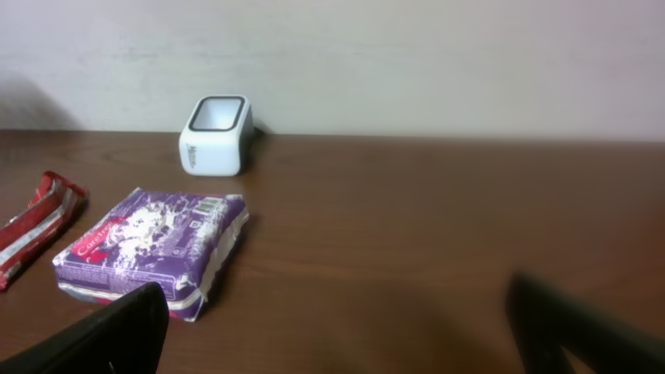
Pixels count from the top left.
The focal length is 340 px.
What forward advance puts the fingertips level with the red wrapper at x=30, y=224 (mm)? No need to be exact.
231 millimetres.
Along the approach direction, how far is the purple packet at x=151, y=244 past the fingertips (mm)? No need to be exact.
159 millimetres.
